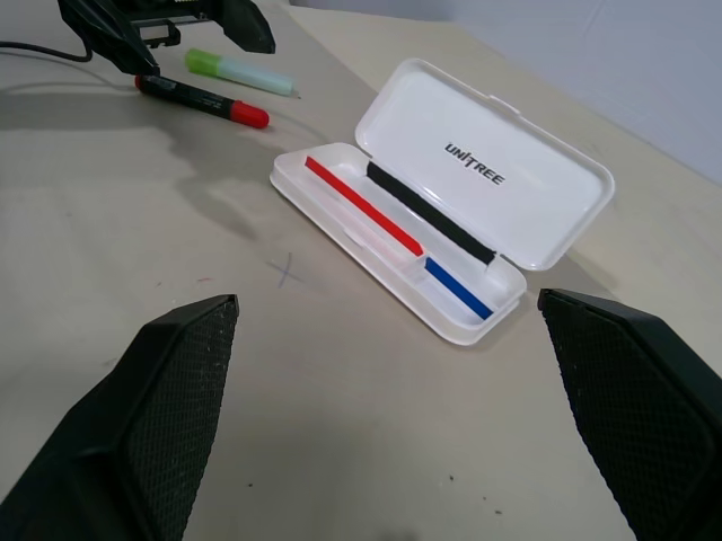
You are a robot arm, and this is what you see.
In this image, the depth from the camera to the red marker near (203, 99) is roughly 37.7 centimetres.
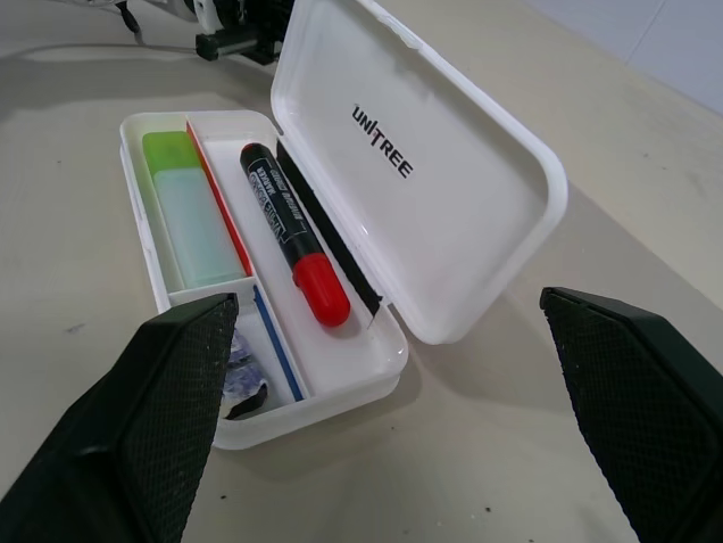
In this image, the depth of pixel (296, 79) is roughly 27.1 centimetres.
